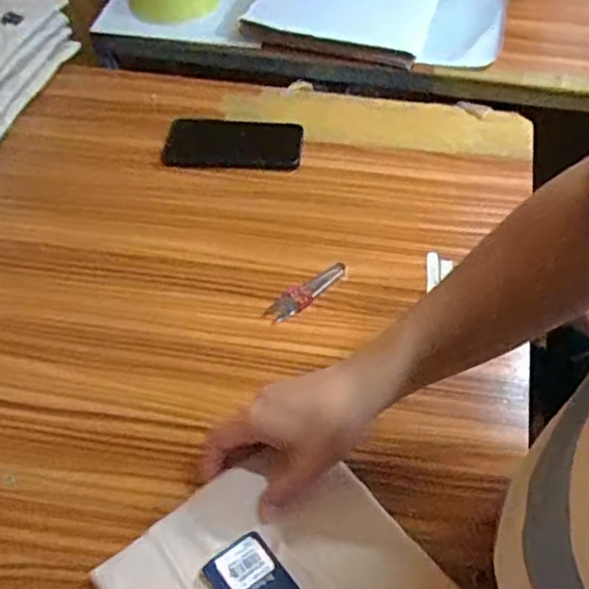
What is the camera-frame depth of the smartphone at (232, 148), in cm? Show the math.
Edges: (163, 144), (303, 147)
True size across the view ≈ 17.2 cm
Size in the image = √((303 - 163)² + (147 - 144)²) = 140 px
Focal length ≈ 630 px
Distance from the camera = focal length × true size / size in the image = 630 × 17.2 / 140 = 77.4 cm
